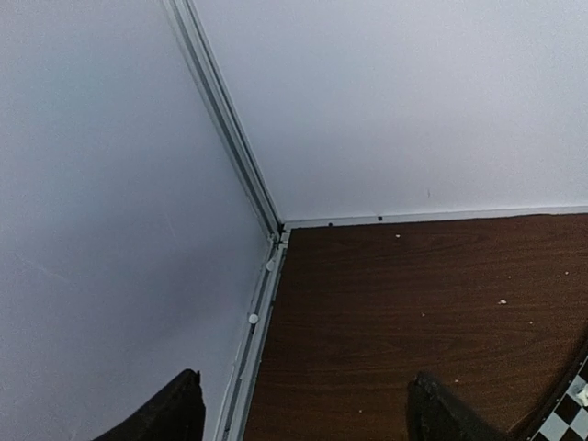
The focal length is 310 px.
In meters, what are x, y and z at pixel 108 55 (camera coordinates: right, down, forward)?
(-0.197, -0.176, 0.238)

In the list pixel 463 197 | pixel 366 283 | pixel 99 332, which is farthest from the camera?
pixel 463 197

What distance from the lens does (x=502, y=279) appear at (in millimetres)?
411

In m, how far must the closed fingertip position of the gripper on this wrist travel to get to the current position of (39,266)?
0.220

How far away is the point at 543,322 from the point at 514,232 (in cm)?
17.5

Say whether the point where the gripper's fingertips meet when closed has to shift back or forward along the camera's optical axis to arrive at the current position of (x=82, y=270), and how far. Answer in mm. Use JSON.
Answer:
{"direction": "forward", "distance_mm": 126}

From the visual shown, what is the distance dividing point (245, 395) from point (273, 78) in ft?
1.506

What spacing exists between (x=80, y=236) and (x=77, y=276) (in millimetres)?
34

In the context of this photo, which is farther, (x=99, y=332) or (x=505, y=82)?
(x=505, y=82)

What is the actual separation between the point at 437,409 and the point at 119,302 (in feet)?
0.937

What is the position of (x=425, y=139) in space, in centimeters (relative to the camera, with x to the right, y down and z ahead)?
(19.3, -14.2, 44.7)

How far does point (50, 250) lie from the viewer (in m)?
0.188

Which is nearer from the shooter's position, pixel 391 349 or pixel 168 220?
pixel 168 220

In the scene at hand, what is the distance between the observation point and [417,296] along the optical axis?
438mm

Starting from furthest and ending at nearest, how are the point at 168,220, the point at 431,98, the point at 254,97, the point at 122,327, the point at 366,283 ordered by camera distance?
the point at 366,283
the point at 254,97
the point at 431,98
the point at 168,220
the point at 122,327

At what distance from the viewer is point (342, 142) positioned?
0.482m

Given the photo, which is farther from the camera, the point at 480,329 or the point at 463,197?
the point at 463,197

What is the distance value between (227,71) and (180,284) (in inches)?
12.32

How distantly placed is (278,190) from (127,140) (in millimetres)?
330

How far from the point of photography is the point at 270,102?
1.468 feet

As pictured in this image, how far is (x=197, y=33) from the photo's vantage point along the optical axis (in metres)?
0.362

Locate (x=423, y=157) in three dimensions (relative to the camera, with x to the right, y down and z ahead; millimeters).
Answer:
(197, -117, 472)

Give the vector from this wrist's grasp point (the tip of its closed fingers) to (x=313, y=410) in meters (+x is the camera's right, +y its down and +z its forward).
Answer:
(0.013, 0.183, 0.265)

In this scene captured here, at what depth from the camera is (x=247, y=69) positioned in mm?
412

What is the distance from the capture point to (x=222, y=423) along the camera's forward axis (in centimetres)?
36.0

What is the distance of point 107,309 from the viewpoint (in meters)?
0.243

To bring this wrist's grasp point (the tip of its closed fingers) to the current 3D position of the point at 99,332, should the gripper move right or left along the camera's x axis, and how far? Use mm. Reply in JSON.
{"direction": "left", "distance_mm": 184}
